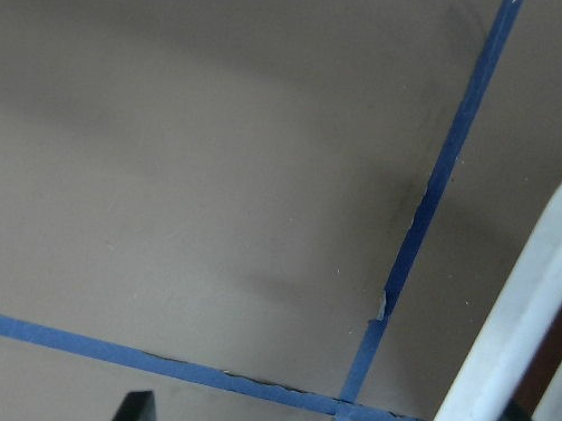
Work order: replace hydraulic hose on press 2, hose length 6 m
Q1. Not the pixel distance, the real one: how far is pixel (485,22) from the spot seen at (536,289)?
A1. approximately 17.2 centimeters

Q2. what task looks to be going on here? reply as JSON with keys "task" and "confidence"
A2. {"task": "unclear, the gripper is over a taped surface near a white-edged object", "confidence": "low"}

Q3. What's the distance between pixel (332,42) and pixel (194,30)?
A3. approximately 6.3 centimeters

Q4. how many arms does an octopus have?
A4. An octopus has eight arms.

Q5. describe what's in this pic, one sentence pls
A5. A plain grey surface marked with blue tape lines that meet near the bottom, with part of a white-edged object at the right and a dark gripper tip at the bottom edge.

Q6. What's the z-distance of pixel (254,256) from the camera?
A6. approximately 25.4 centimeters

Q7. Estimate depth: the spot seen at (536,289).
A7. approximately 11.8 centimeters

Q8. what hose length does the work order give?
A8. 6 m

